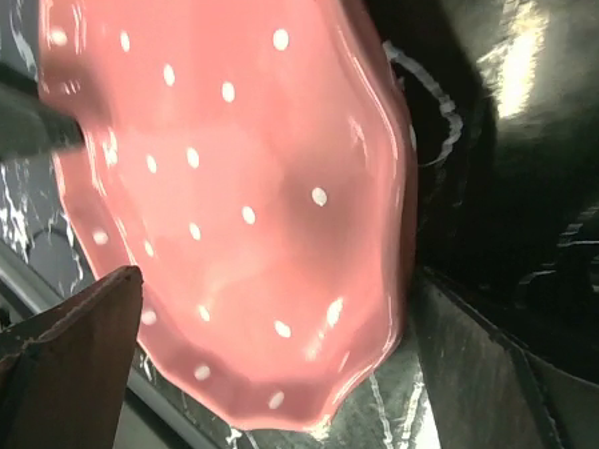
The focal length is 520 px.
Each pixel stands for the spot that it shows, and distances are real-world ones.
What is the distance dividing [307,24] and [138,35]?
83 mm

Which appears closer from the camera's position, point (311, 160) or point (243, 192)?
point (311, 160)

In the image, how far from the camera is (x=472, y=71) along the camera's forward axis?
12.4cm

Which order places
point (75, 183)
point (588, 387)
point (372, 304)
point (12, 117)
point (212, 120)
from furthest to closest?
point (75, 183) > point (12, 117) > point (212, 120) > point (372, 304) > point (588, 387)

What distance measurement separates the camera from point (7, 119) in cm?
20.6

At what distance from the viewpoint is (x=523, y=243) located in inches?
5.08

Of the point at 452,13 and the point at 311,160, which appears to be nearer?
the point at 452,13

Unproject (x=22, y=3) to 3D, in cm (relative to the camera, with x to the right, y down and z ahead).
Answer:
(-15.2, -12.2, 27.6)

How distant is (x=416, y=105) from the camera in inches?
5.38

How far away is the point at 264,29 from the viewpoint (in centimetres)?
14.8

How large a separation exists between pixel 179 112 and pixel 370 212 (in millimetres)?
86

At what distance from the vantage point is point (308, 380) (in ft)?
0.590

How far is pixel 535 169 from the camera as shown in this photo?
121 mm

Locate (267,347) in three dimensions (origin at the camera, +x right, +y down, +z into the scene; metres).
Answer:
(-0.012, 0.046, 0.195)

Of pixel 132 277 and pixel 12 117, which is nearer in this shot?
pixel 132 277

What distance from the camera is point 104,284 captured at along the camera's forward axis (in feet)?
0.422

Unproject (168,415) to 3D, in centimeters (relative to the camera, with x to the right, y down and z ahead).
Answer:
(-7.8, 11.3, 31.0)

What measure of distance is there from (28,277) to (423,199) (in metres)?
0.382

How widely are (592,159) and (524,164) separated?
0.014 metres

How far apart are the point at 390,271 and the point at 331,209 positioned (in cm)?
2.7

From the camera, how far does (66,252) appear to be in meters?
0.342

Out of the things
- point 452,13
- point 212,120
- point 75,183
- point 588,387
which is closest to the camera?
point 588,387

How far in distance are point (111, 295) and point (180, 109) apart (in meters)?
0.087
